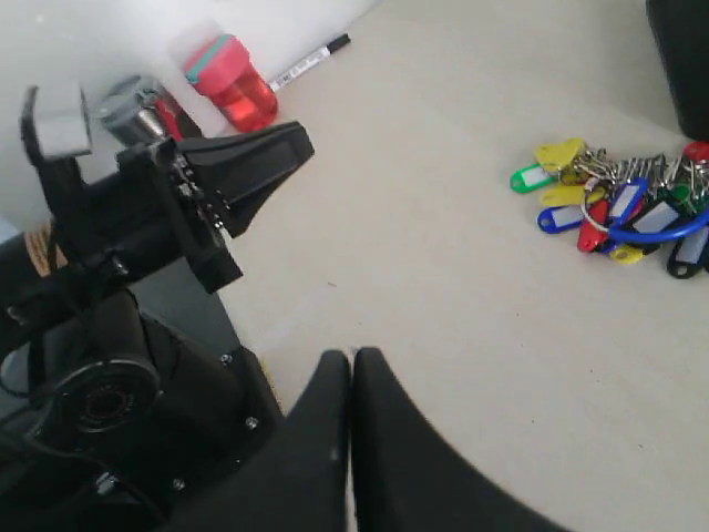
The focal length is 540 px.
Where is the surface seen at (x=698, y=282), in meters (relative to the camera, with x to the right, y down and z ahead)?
(0.222, 0.025, 0.354)

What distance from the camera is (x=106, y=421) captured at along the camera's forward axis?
0.331m

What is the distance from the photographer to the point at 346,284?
500mm

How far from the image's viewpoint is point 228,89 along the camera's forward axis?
0.681m

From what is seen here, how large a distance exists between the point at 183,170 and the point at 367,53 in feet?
1.671

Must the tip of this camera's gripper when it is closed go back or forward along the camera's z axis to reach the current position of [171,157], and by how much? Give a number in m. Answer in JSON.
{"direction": "forward", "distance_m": 0.171}

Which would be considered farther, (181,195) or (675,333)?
(675,333)

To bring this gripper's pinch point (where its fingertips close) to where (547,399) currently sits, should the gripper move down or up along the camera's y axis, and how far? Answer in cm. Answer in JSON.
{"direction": "down", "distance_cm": 6.9}

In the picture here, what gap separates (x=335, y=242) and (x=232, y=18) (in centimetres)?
37.1

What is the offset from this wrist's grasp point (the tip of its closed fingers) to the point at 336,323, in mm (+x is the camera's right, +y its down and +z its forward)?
(-14, 38, 358)

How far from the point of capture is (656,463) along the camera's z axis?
0.306 m

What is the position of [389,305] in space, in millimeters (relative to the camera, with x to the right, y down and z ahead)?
(31, 53, 461)

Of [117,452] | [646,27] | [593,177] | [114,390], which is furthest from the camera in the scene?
[646,27]

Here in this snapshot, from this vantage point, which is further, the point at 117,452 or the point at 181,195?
the point at 117,452

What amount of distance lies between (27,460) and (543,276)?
1.222 ft

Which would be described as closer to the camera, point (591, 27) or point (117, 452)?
point (117, 452)

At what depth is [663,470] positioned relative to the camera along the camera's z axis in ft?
0.991

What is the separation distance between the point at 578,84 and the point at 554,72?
35mm

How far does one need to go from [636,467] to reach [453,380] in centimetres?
12.4

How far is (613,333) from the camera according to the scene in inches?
14.19

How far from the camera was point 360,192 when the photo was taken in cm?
56.9

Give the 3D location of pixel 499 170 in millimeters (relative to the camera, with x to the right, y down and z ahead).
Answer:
(132, -66, 495)

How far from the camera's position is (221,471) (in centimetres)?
40.1

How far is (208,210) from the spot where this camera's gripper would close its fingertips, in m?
0.191

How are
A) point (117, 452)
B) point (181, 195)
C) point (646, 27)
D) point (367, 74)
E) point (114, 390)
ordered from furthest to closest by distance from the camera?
point (367, 74)
point (646, 27)
point (117, 452)
point (114, 390)
point (181, 195)

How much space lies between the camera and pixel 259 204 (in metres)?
0.315

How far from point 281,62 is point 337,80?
0.338ft
